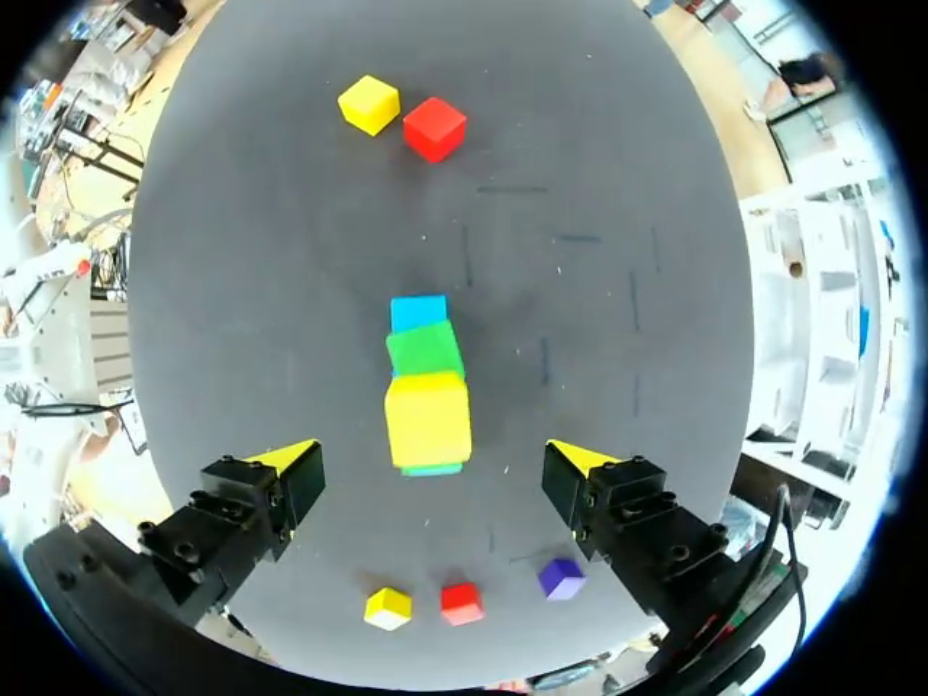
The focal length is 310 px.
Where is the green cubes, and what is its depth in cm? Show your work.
Position in the image: (424, 350)
Edge pixels: (393, 365), (457, 347)
Size in pixels = sqrt((457 - 393)^2 + (365 - 347)^2) = 66 px
Actual size: about 3.0 cm
Depth = focal length * actual size / size in pixels = 310 * 3.0 / 66 = 14.1 cm
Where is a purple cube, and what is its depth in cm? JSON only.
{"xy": [561, 579], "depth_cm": 19.1}
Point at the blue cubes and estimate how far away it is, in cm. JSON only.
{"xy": [418, 311], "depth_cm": 16.6}
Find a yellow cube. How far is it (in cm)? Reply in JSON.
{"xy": [428, 418], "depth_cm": 10.9}
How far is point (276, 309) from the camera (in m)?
0.19
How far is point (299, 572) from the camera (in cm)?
20.5
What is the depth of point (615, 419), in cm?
20.7
